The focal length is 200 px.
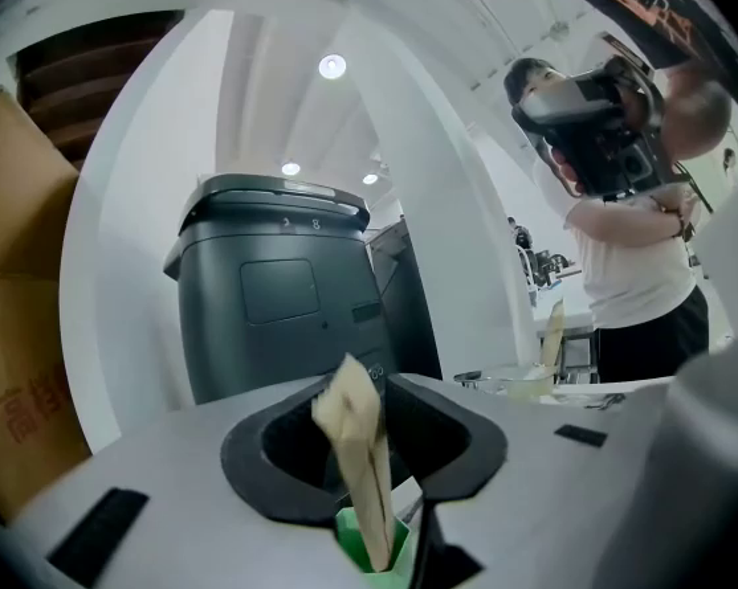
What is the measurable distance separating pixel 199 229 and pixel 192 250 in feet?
0.137

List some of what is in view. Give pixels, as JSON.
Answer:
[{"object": "toothbrush", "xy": [362, 469]}, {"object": "green cup", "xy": [391, 583]}]

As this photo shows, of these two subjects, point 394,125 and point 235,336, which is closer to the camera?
point 235,336

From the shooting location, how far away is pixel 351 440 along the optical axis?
8.2cm

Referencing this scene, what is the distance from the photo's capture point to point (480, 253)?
44.1 centimetres

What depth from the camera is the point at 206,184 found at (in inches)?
10.74

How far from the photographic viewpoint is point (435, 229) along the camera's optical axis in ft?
1.728

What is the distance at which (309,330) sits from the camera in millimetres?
395

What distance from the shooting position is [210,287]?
0.291 m

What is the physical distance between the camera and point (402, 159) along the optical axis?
558 millimetres

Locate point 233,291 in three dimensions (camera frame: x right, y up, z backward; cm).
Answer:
(-23.9, 0.1, -31.3)

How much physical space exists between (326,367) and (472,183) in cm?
54.0

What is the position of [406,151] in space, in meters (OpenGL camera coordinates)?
(0.122, 0.452, -0.539)

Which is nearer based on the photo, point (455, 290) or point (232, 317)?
point (232, 317)

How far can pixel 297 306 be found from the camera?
389mm

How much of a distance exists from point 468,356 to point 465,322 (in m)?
0.099

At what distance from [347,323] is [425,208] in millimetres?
387
